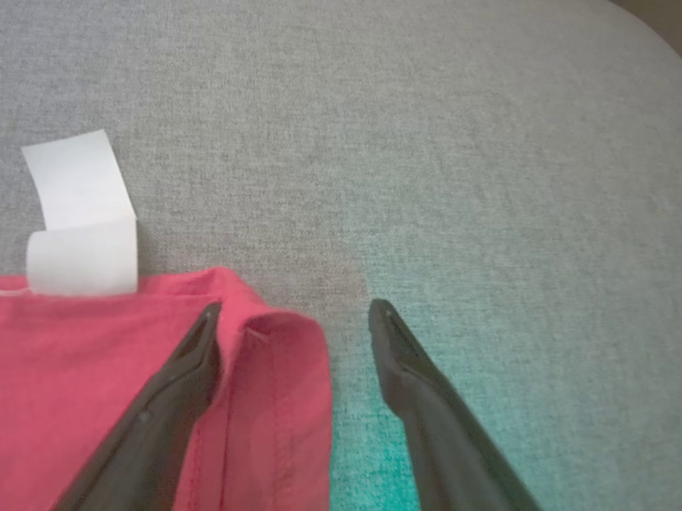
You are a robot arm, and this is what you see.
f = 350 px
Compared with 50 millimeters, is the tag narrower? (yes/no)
yes
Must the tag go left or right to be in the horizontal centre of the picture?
right
